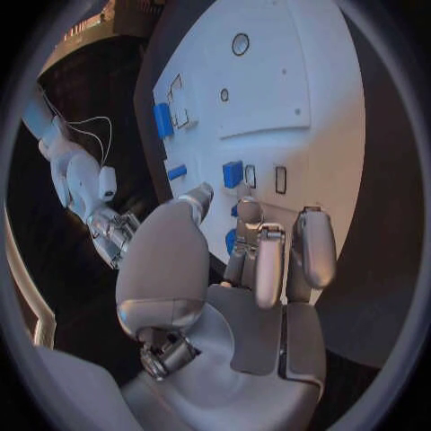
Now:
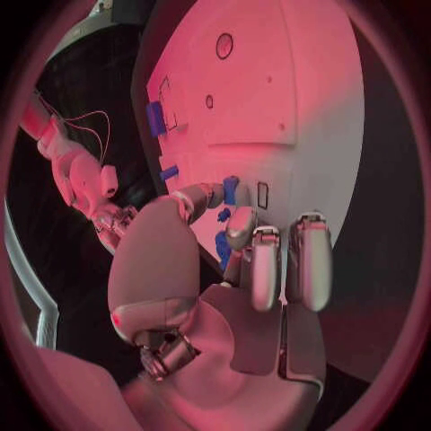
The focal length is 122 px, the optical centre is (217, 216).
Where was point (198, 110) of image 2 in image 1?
[212, 105]
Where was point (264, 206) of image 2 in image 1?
[282, 191]
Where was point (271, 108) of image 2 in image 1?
[287, 96]
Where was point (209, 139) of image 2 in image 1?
[223, 131]
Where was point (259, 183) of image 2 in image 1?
[277, 168]
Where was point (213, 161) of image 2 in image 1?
[226, 153]
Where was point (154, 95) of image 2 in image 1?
[162, 97]
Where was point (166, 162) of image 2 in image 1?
[173, 161]
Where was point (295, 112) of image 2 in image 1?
[308, 99]
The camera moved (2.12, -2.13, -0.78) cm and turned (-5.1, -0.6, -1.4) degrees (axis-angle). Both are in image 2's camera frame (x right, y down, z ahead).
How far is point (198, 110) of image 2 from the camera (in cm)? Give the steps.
Same point in image 1: (212, 105)
Lens distortion: too large to triangulate
Depth ~ 13.1 cm
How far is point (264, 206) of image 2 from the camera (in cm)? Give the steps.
Same point in image 1: (282, 191)
Lens distortion: too large to triangulate
Depth ~ 12.2 cm
